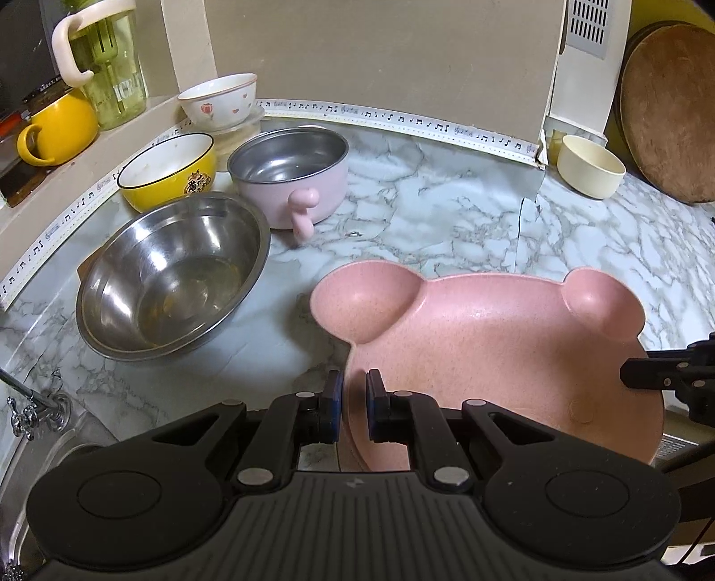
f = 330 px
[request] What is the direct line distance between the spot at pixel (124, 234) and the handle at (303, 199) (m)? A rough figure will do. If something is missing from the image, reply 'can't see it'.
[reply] Around 0.19 m.
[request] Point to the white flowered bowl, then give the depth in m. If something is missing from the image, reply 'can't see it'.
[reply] (219, 101), 0.34 m
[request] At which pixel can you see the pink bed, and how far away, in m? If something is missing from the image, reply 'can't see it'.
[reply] can't see it
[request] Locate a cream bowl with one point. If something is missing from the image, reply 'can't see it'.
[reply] (590, 166)
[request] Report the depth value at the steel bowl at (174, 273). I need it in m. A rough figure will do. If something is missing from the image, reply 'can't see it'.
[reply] It's roughly 0.31 m from the lens.
